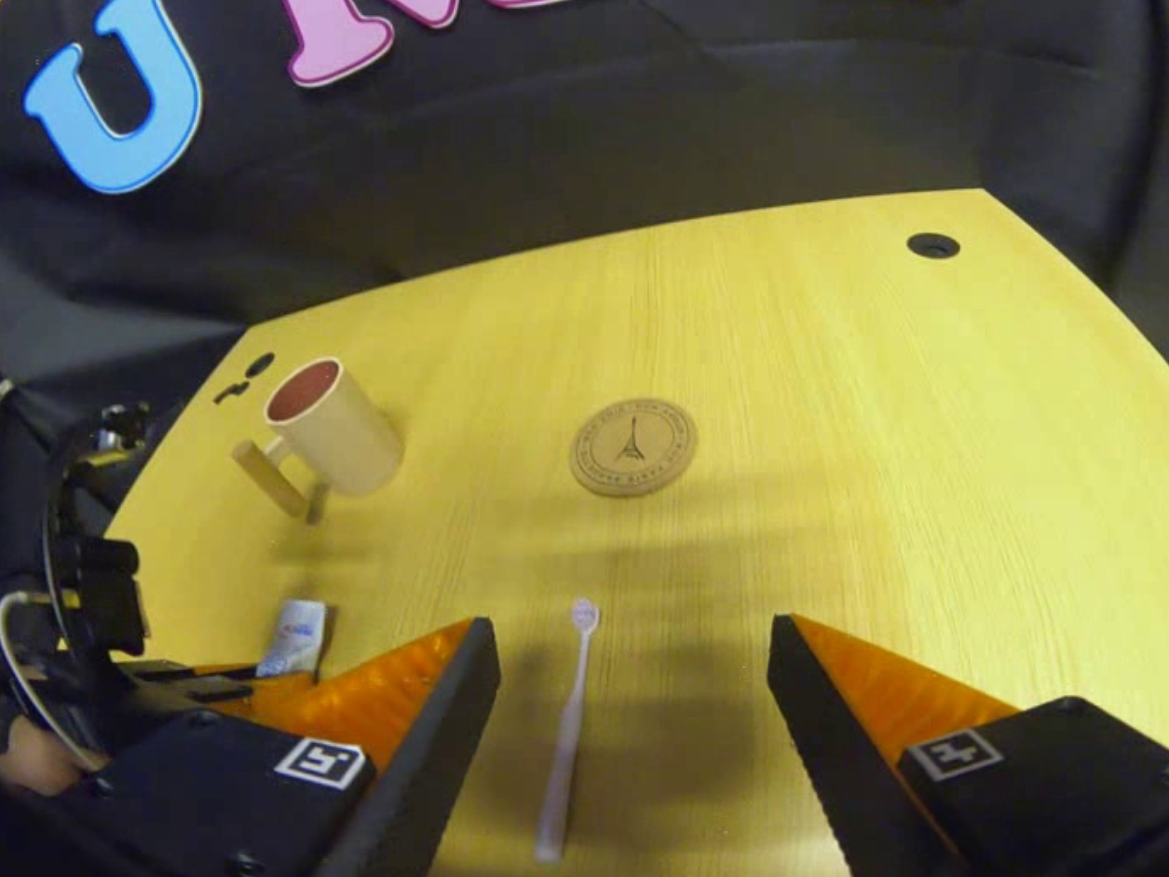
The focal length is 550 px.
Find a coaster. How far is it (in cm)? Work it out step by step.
Position in the image: (631, 451)
Edge pixels: (573, 446), (694, 446)
Size in the image = 694 − 573 = 121 px
True size ≈ 8.8 cm
Distance from the camera = focal length × true size / size in the image = 550 × 8.8 / 121 = 40.0 cm
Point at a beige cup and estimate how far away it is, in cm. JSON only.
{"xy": [321, 413], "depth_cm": 35.4}
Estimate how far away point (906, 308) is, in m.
0.414
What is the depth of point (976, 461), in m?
0.291
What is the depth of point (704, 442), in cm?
37.3
